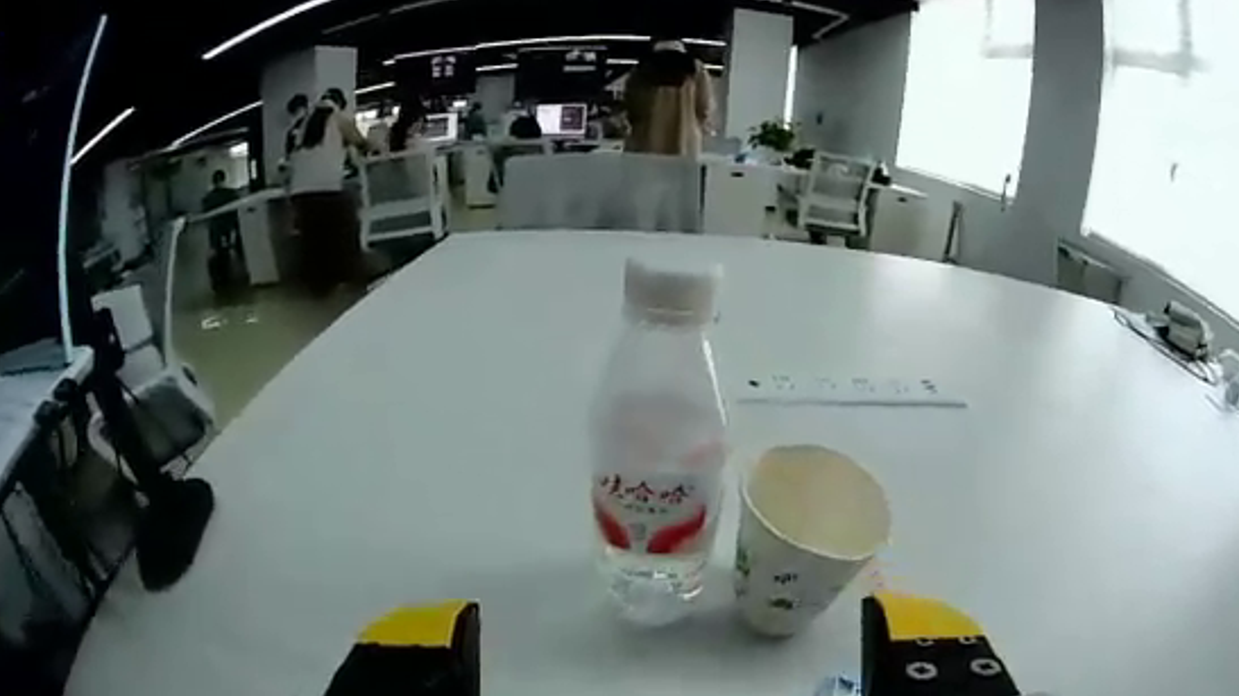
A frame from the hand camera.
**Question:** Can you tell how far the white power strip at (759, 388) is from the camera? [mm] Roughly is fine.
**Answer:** Around 425 mm.

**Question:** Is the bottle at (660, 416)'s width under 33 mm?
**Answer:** No.

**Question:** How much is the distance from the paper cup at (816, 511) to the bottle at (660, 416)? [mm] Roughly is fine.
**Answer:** Around 112 mm.

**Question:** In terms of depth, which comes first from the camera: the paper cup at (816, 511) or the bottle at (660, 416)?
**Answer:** The bottle.

